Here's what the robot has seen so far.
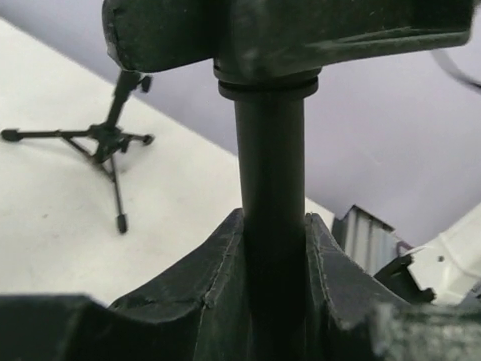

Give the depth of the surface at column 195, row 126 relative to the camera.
Along the camera's viewing axis, the surface at column 195, row 126 is 82 cm out.
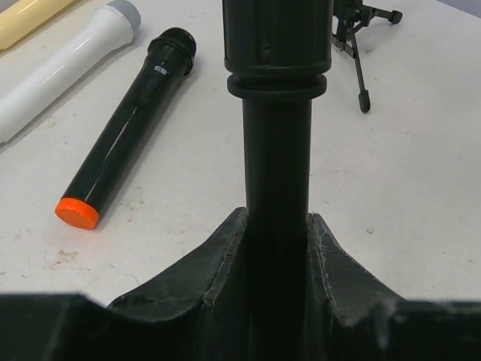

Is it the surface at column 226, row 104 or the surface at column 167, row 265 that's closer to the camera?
Between the surface at column 226, row 104 and the surface at column 167, row 265, the one that comes first in depth is the surface at column 167, row 265.
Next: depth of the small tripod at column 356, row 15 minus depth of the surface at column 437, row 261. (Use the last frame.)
Taking the surface at column 437, row 261 as the reference, the small tripod at column 356, row 15 is farther away by 13 cm.
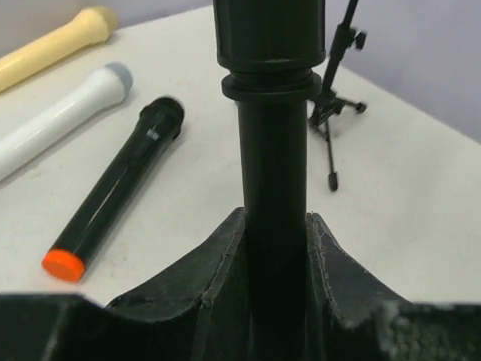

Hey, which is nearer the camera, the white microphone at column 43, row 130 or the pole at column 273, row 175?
Comparing how far the white microphone at column 43, row 130 and the pole at column 273, row 175 are from the camera, the nearer is the pole.
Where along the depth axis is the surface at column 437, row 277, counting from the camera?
Measured from the camera, the surface at column 437, row 277 is 44 cm away.
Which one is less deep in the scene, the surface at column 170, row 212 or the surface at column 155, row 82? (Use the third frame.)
From the camera's viewpoint, the closer of the surface at column 170, row 212 and the surface at column 155, row 82 is the surface at column 170, row 212.
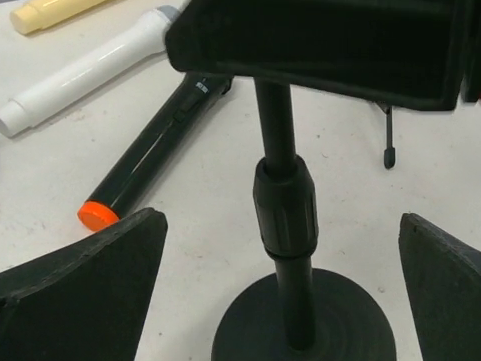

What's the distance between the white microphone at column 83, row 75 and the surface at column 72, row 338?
The distance of the white microphone at column 83, row 75 from the surface at column 72, row 338 is about 39 cm.
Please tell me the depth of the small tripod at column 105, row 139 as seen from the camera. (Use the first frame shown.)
The distance between the lens and the small tripod at column 105, row 139 is 56 cm.
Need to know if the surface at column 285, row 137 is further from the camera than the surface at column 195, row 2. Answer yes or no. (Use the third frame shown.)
No
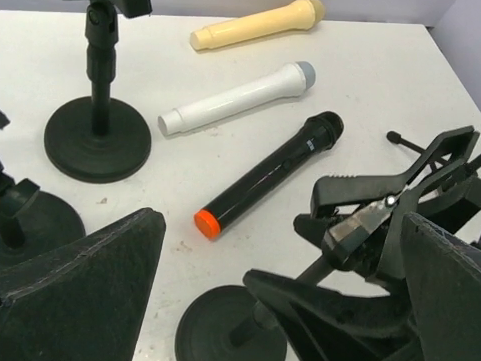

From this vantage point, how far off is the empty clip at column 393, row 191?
From the lens, the empty clip at column 393, row 191 is about 23 cm away.
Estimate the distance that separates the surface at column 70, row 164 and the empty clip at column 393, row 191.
The distance of the surface at column 70, row 164 from the empty clip at column 393, row 191 is about 36 cm.
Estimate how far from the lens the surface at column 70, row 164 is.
The camera is separated from the surface at column 70, row 164 by 47 cm.
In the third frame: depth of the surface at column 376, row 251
From where the picture was taken, the surface at column 376, row 251 is about 46 cm away.
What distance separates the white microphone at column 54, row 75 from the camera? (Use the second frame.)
Relative to the camera, the white microphone at column 54, row 75 sits at a depth of 46 cm.
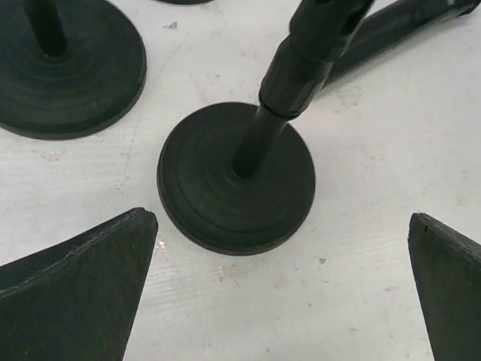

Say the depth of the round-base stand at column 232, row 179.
The round-base stand at column 232, row 179 lies at roughly 29 cm from the camera.
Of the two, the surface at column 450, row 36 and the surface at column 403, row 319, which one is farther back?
Comparing the surface at column 403, row 319 and the surface at column 450, row 36, the more distant object is the surface at column 450, row 36.
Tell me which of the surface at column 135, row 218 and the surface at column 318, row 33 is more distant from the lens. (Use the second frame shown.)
Comparing how far the surface at column 135, row 218 and the surface at column 318, row 33 are from the camera, the farther is the surface at column 135, row 218.
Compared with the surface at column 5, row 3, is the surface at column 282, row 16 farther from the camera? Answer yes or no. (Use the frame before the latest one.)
Yes
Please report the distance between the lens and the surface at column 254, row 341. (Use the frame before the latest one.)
The range from the camera to the surface at column 254, row 341 is 43 cm.
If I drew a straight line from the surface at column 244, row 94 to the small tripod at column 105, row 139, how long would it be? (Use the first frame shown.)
The vector from the surface at column 244, row 94 to the small tripod at column 105, row 139 has a length of 50 cm.
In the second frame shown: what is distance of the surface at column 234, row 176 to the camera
The surface at column 234, row 176 is at a depth of 41 cm.
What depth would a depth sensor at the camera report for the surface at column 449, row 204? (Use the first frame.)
From the look of it, the surface at column 449, row 204 is 75 cm from the camera.
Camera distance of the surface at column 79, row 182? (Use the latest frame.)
The distance between the lens and the surface at column 79, row 182 is 29 cm.
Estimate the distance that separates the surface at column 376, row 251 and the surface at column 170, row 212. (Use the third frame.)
Going straight from the surface at column 376, row 251 to the surface at column 170, row 212 covers 22 cm.
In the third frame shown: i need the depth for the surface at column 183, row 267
The distance from the camera to the surface at column 183, row 267 comes out to 9 cm.
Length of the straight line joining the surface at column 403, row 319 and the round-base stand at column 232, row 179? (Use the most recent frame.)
The Euclidean distance from the surface at column 403, row 319 to the round-base stand at column 232, row 179 measures 16 cm.
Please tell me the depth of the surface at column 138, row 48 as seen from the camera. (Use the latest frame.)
Seen from the camera, the surface at column 138, row 48 lies at a depth of 32 cm.
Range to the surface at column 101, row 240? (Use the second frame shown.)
The distance between the lens and the surface at column 101, row 240 is 37 cm.
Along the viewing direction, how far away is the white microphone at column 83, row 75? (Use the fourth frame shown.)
Seen from the camera, the white microphone at column 83, row 75 lies at a depth of 45 cm.
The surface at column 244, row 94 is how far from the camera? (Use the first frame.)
Measured from the camera, the surface at column 244, row 94 is 10 cm away.
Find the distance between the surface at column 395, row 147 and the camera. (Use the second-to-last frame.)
The range from the camera to the surface at column 395, row 147 is 63 cm.
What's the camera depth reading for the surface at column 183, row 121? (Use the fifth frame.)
Relative to the camera, the surface at column 183, row 121 sits at a depth of 53 cm.
